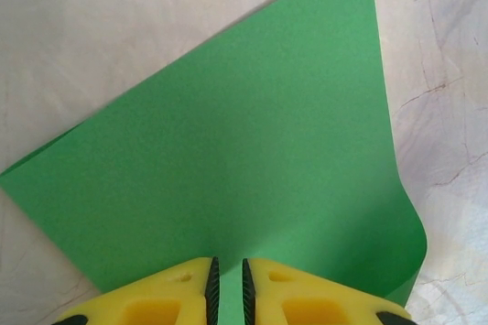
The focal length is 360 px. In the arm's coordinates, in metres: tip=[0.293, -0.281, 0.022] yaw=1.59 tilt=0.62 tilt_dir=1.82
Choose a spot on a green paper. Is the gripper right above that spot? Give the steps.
Green paper: at (241, 147)
Going straight down, the gripper lands at: (222, 268)
Offset right in the image ≈ 0.005 m
Offset up in the image ≈ 0.034 m
Image right, in the arm's axes = (cos(yaw), sin(yaw)) = (cos(1.59), sin(1.59)) = (-0.019, 1.000)
Image up, in the arm's axes = (-sin(yaw), cos(yaw)) = (-1.000, -0.019)
Move = offset right × image right + offset up × image up = 0.005 × (-0.019, 1.000) + 0.034 × (-1.000, -0.019) = (-0.034, 0.004) m
Goal = tip + move = (0.293, -0.281) + (-0.034, 0.004) = (0.259, -0.277) m
Length of the move = √((-0.034)² + 0.004²) = 0.034 m
Lined up (within 0.02 m)? 0.034 ≥ 0.02, so no
